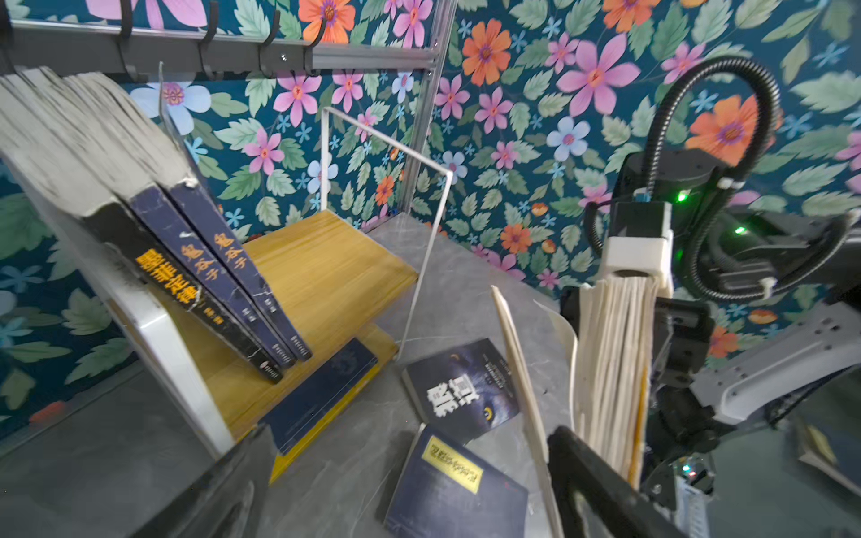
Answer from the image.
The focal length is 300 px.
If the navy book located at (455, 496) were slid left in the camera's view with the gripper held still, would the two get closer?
Yes
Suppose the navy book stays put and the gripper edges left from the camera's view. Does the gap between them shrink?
No
